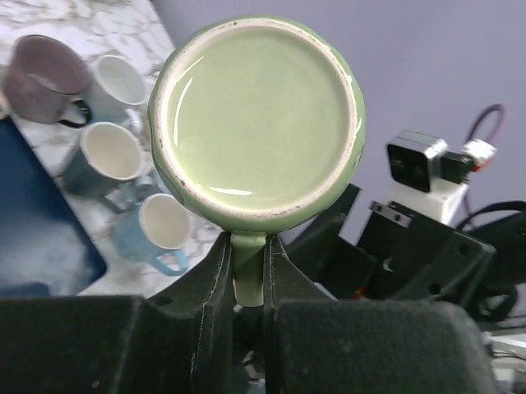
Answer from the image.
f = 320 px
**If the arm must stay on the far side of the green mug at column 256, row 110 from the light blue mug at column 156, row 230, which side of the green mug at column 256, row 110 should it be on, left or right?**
Right.

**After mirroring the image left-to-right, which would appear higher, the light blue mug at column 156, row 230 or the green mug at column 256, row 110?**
The green mug.

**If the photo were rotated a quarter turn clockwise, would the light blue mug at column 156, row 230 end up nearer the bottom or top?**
Top.

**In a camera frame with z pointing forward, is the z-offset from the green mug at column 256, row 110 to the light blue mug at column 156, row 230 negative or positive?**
Positive.

